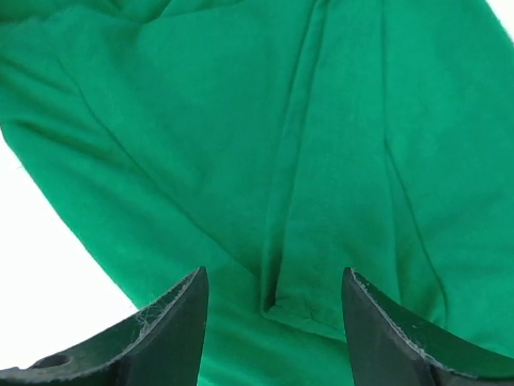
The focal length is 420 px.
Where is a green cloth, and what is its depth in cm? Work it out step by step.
Position in the image: (277, 128)
Opposite edges: (118, 286), (507, 36)
Size in the image = √((507 - 118)² + (286 - 36)²) = 462 px
True size ≈ 21.2 cm
Depth = focal length × true size / size in the image = 420 × 21.2 / 462 = 19.3 cm
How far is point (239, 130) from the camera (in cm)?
18.4
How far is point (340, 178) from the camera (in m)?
0.187
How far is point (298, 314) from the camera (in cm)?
18.1
